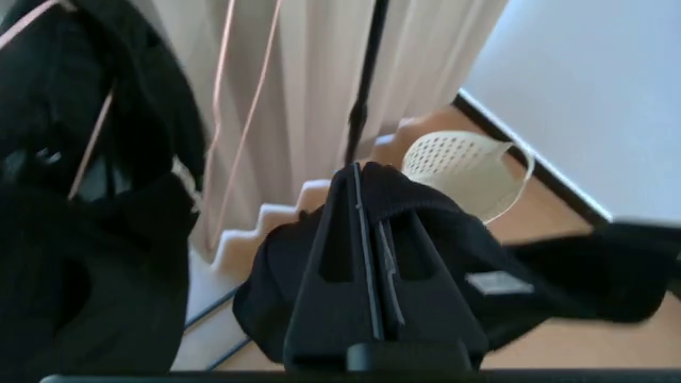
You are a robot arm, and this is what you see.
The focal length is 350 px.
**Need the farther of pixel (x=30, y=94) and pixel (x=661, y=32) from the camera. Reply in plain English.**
Of the pair pixel (x=30, y=94) and pixel (x=661, y=32), the one farther out is pixel (x=661, y=32).

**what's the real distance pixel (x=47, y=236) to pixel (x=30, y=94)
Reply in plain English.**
Pixel (x=47, y=236) and pixel (x=30, y=94) are 129 mm apart.

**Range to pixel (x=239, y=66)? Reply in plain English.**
Measured from the camera, pixel (x=239, y=66) is 745 mm away.

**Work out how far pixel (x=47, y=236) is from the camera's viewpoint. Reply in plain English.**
Looking through the camera, pixel (x=47, y=236) is about 278 mm away.

